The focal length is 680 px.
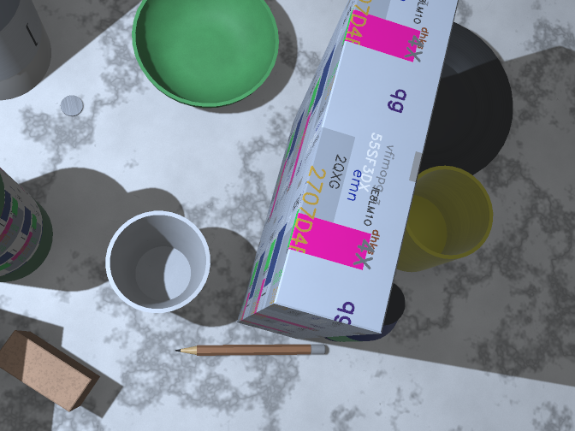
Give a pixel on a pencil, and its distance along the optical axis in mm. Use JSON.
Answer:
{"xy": [255, 350], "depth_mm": 566}

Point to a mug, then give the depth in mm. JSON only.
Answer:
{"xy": [445, 219], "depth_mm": 613}

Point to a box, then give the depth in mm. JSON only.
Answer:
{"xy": [46, 369], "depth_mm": 500}

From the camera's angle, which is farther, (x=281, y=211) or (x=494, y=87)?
(x=494, y=87)

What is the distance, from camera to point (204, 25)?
61.9cm

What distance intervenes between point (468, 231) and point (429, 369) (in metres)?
0.128

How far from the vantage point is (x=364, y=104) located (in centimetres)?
34.0

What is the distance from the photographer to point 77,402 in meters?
0.509

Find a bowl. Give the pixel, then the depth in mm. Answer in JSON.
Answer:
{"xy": [205, 48], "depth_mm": 615}

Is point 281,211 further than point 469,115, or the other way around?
point 469,115

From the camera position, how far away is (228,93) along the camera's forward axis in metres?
0.601

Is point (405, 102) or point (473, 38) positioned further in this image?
point (473, 38)

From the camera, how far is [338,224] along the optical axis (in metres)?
0.327

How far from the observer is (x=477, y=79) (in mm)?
641

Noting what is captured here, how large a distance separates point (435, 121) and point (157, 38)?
0.265m

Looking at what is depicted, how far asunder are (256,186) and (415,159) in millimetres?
278

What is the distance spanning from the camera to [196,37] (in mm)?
615

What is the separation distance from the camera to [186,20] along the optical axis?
0.616 m

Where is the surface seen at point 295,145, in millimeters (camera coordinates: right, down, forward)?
(6, -50, 488)

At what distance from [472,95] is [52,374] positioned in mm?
442

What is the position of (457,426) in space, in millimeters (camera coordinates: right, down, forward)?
(147, 183, 586)
